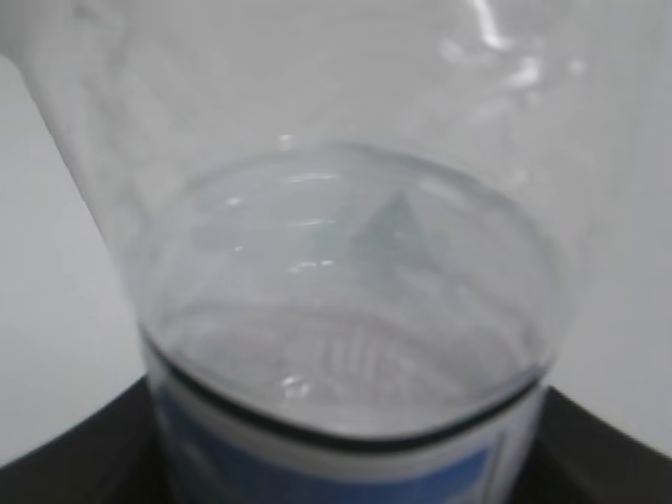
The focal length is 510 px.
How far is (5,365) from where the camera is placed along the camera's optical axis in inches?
15.85

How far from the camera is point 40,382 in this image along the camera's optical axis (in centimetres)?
41.1

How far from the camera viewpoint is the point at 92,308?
1.672 feet

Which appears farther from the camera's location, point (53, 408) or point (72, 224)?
point (72, 224)

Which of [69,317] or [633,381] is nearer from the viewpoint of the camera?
[633,381]

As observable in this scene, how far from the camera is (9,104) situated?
573 millimetres

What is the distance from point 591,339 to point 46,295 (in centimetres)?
45.9

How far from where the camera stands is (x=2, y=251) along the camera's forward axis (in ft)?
1.592

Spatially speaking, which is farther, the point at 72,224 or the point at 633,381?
the point at 72,224

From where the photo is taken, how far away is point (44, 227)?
54.6 cm

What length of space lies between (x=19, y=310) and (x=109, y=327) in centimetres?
8.1

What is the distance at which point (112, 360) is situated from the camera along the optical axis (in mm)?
476

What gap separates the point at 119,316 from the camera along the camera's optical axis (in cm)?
52.3

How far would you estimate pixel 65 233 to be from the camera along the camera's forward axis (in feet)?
1.835

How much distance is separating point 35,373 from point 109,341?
3.21 inches

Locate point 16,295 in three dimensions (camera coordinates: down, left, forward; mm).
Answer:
(56, 285, 459)

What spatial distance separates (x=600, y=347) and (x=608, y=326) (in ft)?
0.048

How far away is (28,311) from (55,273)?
6.3 centimetres

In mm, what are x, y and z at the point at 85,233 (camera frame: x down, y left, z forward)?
(1, 280, 574)

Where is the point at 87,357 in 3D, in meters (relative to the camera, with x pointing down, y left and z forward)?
(0.111, 0.222, 0.461)
